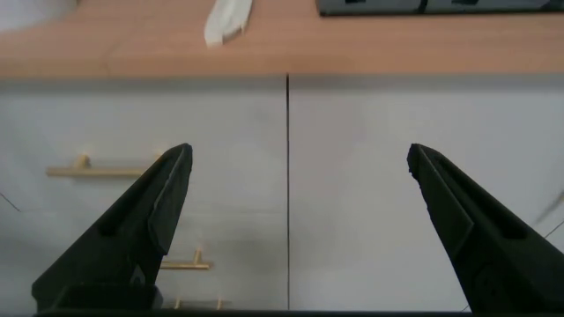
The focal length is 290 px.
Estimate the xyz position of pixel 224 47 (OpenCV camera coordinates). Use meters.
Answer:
(-0.047, -0.090, 0.238)

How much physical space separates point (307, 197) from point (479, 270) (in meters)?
0.327

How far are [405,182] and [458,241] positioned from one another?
0.313m

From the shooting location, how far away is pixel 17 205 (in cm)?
41.9

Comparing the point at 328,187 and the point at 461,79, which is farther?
the point at 328,187

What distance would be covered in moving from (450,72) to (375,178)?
0.163 metres

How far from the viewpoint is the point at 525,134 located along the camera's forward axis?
316 mm

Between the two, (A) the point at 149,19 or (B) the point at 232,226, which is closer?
(A) the point at 149,19

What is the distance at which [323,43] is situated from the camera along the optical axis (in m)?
0.239

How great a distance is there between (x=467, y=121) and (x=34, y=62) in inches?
16.04

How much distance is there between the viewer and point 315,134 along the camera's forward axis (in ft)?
1.033

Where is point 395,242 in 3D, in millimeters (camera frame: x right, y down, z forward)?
(201, 152, 506)

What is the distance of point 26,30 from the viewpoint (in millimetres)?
264

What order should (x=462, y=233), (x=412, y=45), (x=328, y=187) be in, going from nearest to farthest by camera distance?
(x=462, y=233) → (x=412, y=45) → (x=328, y=187)

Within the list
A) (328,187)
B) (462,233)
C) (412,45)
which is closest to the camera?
(462,233)

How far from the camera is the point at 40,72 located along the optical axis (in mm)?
245

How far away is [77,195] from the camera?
399 mm

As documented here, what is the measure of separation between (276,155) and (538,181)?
1.159 feet

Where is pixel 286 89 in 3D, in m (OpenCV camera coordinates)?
(0.005, -0.064, 0.273)

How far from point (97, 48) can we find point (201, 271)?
48.5 cm

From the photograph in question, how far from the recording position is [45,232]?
0.479m

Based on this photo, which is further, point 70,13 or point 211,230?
point 211,230

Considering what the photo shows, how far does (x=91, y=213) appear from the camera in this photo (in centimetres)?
43.3
